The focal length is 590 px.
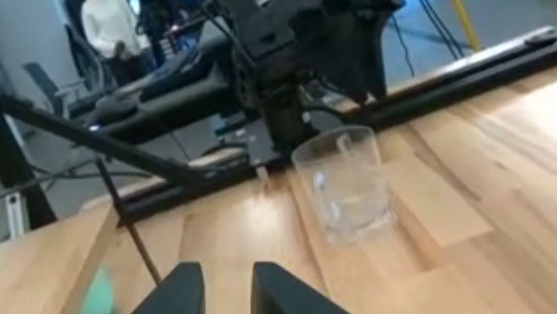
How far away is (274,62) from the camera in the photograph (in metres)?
0.698

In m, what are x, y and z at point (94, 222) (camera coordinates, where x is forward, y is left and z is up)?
(0.335, 0.109, -0.039)

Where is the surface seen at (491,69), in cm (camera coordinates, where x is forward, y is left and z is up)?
(80.8, -26.4, 11.0)

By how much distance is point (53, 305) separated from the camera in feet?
0.811

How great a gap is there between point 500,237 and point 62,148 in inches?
23.60

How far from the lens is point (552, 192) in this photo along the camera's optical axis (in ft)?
1.655

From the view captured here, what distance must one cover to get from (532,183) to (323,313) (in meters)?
0.485

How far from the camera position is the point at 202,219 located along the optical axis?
2.302ft

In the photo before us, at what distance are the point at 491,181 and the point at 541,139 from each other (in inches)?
3.29

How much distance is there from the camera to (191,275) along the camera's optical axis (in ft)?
0.316

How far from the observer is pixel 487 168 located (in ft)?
1.898

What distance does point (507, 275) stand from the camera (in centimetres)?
41.9

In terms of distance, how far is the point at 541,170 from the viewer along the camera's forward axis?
54.2 cm

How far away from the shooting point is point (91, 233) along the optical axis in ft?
1.052

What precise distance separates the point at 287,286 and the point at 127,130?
3.668 feet

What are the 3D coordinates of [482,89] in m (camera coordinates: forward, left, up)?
(0.785, -0.247, 0.083)

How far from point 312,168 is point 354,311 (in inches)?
6.23

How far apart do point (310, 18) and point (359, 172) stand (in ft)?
0.478
